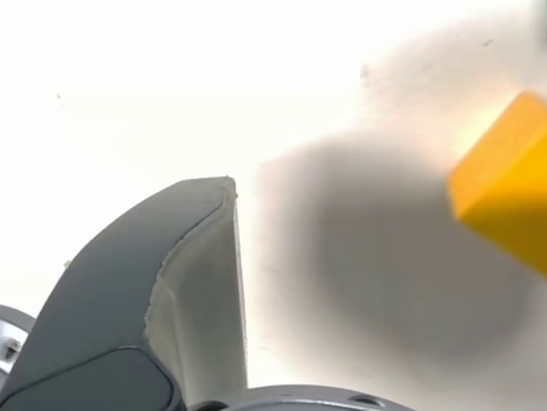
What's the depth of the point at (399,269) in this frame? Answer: 22.2cm
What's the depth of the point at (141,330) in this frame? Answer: 7.5cm
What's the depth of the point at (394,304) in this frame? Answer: 22.9cm
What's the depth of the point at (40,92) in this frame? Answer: 22.2cm
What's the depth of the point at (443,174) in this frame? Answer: 20.4cm
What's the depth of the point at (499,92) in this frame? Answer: 18.9cm
